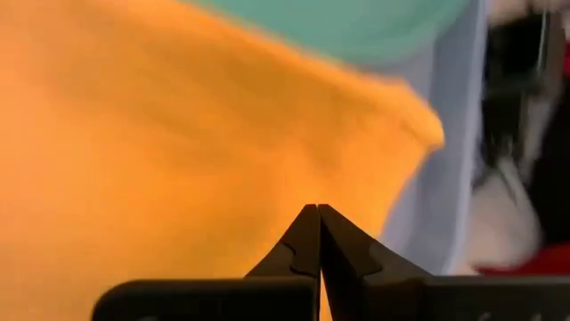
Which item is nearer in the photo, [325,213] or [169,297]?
[169,297]

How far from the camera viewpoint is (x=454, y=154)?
168 millimetres

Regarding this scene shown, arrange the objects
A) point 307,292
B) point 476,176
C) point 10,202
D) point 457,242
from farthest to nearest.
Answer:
point 476,176 > point 457,242 > point 10,202 > point 307,292

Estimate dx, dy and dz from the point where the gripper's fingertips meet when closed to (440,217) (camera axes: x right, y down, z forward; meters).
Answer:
(0.078, 0.012, 0.056)

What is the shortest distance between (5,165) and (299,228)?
85mm

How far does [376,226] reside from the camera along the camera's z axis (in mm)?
141

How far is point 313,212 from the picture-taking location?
0.098 meters

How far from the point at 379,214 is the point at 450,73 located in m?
0.105

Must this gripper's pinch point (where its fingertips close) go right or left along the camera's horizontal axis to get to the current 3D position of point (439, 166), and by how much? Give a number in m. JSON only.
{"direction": "right", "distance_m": 0.081}

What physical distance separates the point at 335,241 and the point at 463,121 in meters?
0.137

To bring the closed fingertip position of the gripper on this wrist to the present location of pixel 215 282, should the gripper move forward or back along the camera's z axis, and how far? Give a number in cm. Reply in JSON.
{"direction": "back", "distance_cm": 7.4}

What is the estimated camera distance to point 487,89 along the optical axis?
0.176 meters

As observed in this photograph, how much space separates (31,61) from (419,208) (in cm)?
18.5

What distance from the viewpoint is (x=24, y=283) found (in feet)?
0.285

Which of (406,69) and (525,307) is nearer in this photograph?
(525,307)

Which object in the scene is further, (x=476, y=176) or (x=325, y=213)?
(x=476, y=176)

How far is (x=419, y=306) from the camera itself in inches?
1.47

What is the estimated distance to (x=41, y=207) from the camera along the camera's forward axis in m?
0.084

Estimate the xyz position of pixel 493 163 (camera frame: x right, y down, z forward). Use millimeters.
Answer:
(136, 0, 187)

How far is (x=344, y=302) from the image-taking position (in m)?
0.071

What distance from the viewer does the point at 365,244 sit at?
0.072m

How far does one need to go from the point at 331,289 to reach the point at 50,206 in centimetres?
8.7

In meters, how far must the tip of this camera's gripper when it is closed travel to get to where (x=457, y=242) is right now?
0.100

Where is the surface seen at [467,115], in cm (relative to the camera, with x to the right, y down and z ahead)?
(10.5, -2.8, 16.8)

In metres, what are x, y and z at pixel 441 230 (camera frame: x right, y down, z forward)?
(0.087, 0.038, 0.162)

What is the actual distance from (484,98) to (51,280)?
0.752 feet

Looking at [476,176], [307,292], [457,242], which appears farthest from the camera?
[476,176]
